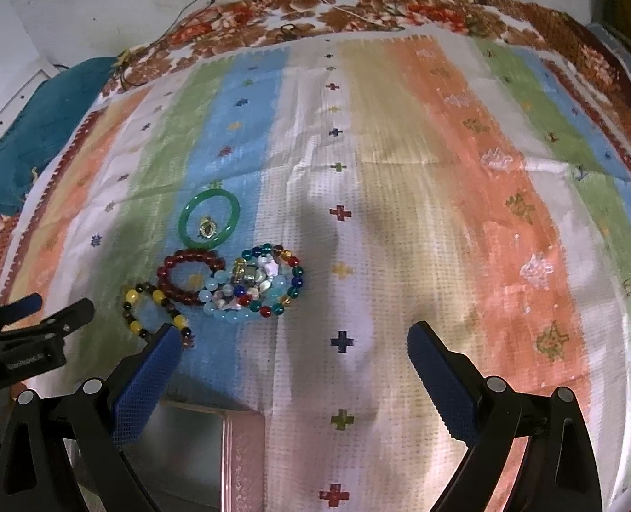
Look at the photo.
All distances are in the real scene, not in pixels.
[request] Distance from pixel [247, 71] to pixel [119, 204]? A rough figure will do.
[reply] It's about 13 in.
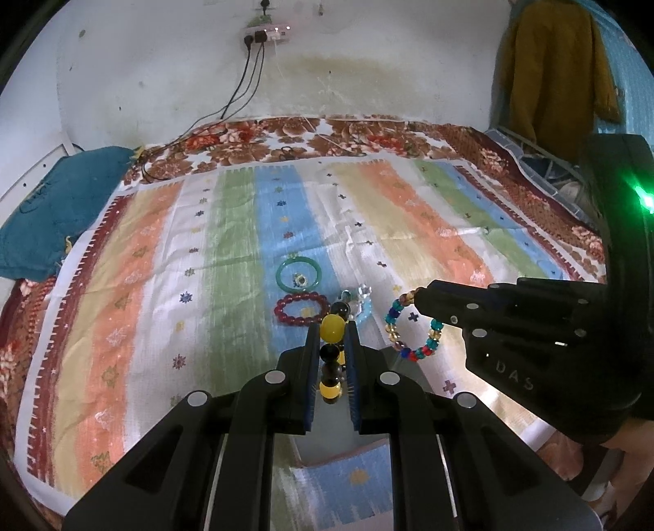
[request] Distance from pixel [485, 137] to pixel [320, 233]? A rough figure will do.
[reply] It's about 43 in.
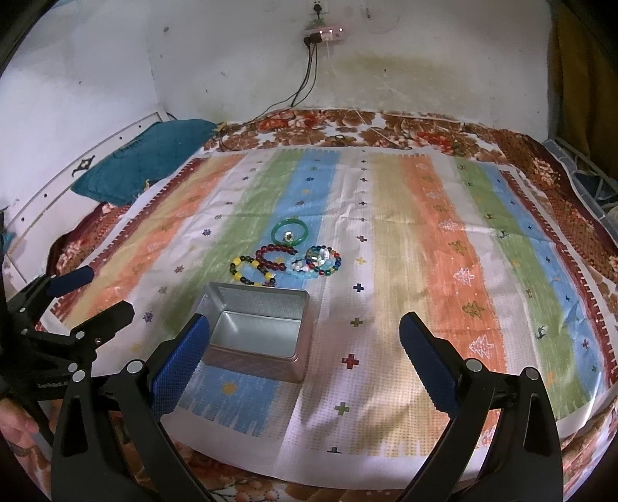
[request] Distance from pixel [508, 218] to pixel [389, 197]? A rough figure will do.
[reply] It's about 13 in.
